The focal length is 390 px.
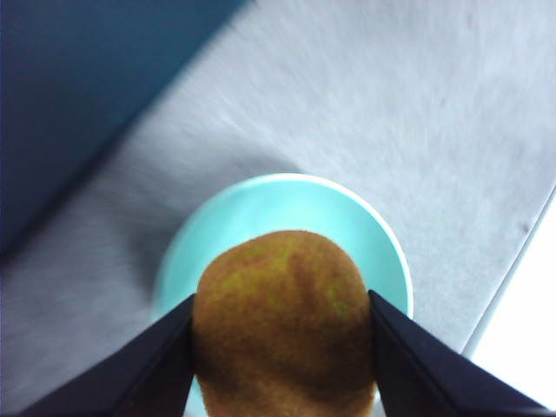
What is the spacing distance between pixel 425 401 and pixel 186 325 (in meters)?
0.059

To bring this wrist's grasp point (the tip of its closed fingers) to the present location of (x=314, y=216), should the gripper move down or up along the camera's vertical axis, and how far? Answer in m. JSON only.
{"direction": "up", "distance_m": 0.025}

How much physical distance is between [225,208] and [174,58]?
107 millimetres

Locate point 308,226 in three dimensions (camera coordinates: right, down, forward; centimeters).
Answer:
(1.4, 1.0, 22.9)

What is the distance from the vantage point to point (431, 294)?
0.259 m

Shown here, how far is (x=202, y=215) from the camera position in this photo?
0.194 metres

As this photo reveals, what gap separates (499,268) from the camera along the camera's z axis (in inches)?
10.73

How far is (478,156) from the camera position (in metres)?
0.282

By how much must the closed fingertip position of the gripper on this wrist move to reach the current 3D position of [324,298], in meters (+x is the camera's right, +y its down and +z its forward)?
(0.009, -0.008, -0.027)

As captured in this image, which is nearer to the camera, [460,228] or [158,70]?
[158,70]

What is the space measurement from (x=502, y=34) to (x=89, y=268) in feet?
1.092

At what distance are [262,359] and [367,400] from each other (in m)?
0.032

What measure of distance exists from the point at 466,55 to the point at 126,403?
0.313 m

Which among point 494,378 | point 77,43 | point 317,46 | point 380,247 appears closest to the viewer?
point 494,378

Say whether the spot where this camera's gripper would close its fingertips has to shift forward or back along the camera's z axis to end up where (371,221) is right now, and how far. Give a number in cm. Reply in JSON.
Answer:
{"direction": "forward", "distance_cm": 8.0}

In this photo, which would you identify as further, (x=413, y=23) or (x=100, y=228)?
(x=413, y=23)

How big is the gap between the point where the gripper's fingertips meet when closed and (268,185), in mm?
84

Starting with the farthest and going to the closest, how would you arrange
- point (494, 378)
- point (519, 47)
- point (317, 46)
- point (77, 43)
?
1. point (519, 47)
2. point (317, 46)
3. point (77, 43)
4. point (494, 378)

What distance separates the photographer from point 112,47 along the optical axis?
0.236m

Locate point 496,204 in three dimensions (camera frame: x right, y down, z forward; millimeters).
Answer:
(149, -3, 280)

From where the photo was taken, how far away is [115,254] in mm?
222

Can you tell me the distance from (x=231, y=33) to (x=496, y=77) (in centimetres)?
19.7

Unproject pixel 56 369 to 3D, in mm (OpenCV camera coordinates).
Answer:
(-119, 84, 207)

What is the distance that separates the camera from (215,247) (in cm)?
21.7

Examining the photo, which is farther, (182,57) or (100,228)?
(182,57)

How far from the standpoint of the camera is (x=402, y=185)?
26.6cm

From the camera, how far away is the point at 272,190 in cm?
20.1
